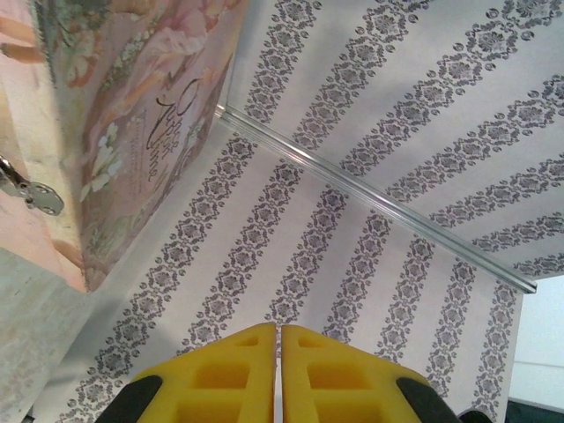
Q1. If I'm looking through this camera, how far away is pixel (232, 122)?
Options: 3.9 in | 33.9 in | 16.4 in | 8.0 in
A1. 33.9 in

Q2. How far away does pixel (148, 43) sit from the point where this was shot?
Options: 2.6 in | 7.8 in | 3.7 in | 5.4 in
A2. 5.4 in

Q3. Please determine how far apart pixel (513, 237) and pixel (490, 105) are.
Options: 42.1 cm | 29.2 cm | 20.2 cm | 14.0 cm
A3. 42.1 cm

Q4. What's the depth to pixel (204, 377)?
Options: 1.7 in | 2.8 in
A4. 2.8 in

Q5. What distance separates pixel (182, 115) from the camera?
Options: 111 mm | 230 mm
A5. 230 mm

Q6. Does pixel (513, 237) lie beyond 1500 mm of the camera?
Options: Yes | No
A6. No

